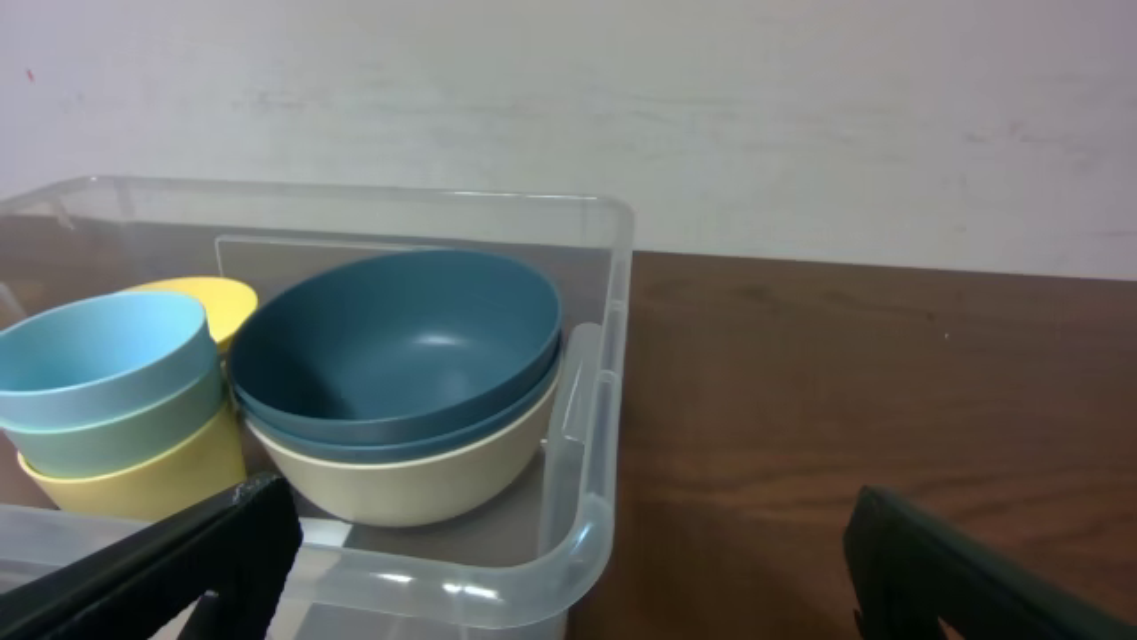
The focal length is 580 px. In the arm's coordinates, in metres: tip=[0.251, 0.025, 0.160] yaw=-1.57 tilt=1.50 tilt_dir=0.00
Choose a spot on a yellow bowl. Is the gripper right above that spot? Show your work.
Yellow bowl: pixel (167, 482)
Where the gripper would land: below the picture
Offset right in the picture ≈ -0.162 m
Offset up in the picture ≈ 0.102 m
Picture right, in the arm's axes = (cos(yaw), sin(yaw)) = (cos(-1.57), sin(-1.57)) = (0.001, -1.000)
Picture up, in the arm's axes = (-sin(yaw), cos(yaw)) = (1.000, 0.001)
Move = offset right × picture right + offset up × picture up = -0.162 × (0.001, -1.000) + 0.102 × (1.000, 0.001) = (0.102, 0.162) m
Goal = tip + move = (0.251, 0.025) + (0.102, 0.162) = (0.353, 0.187) m
Length of the move = √(0.102² + 0.162²) = 0.191 m
Lined up (within 0.02 m)? 0.191 ≥ 0.02, so no
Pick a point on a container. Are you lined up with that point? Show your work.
Container: pixel (480, 576)
Where the gripper would land: below the picture
Offset right in the picture ≈ -0.020 m
Offset up in the picture ≈ 0.018 m
Picture right, in the arm's axes = (cos(yaw), sin(yaw)) = (cos(-1.57), sin(-1.57)) = (0.001, -1.000)
Picture up, in the arm's axes = (-sin(yaw), cos(yaw)) = (1.000, 0.001)
Move = offset right × picture right + offset up × picture up = -0.020 × (0.001, -1.000) + 0.018 × (1.000, 0.001) = (0.018, 0.020) m
Goal = tip + move = (0.251, 0.025) + (0.018, 0.020) = (0.269, 0.045) m
Length of the move = √(0.018² + 0.020²) = 0.027 m
Lined up (within 0.02 m)? 0.027 ≥ 0.02, so no
